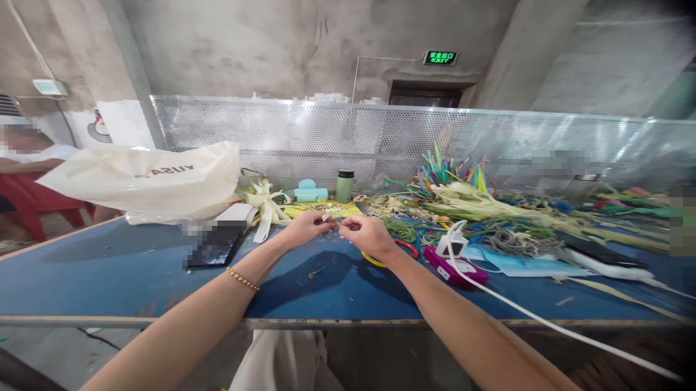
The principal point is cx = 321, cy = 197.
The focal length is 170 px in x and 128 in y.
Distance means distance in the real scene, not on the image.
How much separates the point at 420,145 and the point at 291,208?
2.110 feet

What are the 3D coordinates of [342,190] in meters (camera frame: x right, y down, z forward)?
(0.087, -0.037, 0.718)

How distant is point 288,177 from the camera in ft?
2.522

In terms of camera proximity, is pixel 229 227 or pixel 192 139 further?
pixel 192 139

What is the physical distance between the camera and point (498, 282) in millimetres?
309

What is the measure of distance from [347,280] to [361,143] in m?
0.679

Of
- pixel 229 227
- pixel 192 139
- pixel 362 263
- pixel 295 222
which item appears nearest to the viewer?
pixel 295 222

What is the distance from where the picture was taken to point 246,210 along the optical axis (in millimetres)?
496

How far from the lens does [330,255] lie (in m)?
0.372

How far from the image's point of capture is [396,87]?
2.054m

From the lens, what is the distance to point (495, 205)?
55.3 cm

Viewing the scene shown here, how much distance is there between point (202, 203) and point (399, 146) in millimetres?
785

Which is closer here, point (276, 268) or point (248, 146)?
point (276, 268)

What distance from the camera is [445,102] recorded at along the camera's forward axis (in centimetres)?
226.4

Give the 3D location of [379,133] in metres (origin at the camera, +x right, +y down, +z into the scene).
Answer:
(0.245, -0.358, 0.722)

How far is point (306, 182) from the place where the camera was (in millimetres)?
768

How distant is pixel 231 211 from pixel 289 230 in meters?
0.291

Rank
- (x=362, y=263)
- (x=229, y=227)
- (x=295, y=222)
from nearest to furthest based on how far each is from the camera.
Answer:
(x=295, y=222)
(x=362, y=263)
(x=229, y=227)

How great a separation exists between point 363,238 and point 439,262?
0.596 feet

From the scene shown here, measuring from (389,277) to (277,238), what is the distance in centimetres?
22.6

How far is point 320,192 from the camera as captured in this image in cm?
73.8

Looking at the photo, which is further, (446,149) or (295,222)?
(446,149)

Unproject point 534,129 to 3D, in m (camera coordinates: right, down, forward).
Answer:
(0.880, -0.369, 0.697)
